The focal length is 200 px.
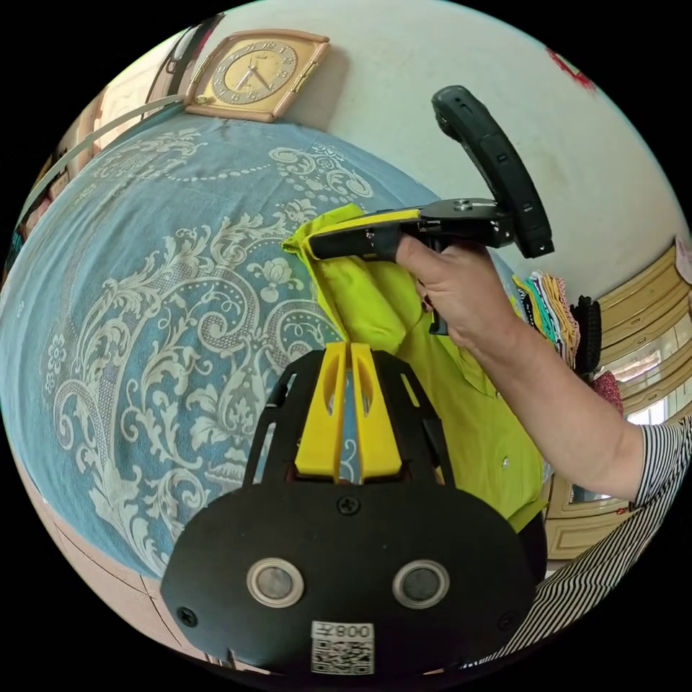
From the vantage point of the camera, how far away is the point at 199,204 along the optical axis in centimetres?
21.7

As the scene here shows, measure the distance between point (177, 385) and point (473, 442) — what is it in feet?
1.491

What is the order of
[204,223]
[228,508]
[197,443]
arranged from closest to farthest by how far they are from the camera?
[228,508] < [197,443] < [204,223]

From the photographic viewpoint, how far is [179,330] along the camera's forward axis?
0.171 m

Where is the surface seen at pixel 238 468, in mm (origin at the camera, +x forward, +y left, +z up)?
(161, 106, -110)

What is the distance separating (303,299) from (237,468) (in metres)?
0.211

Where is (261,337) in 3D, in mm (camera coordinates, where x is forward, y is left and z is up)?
(214, 97, 18)

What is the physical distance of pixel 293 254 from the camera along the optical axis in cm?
27.0

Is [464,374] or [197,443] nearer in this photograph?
[197,443]

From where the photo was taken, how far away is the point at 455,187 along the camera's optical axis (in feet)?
2.188

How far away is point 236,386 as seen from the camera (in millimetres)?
186

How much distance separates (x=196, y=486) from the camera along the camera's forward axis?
5.34 inches

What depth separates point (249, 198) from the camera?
0.263m

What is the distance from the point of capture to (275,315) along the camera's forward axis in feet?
0.757

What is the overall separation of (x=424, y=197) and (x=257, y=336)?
0.811 metres

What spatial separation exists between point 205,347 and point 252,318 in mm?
62

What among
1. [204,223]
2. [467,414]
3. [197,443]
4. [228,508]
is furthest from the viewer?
[467,414]

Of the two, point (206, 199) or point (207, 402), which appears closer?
point (207, 402)

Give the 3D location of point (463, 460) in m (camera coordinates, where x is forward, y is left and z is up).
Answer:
(0.289, -0.200, -0.184)

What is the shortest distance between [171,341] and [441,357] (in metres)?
0.392

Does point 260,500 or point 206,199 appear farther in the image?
point 206,199

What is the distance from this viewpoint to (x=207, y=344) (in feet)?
0.599

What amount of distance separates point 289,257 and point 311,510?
0.967 ft
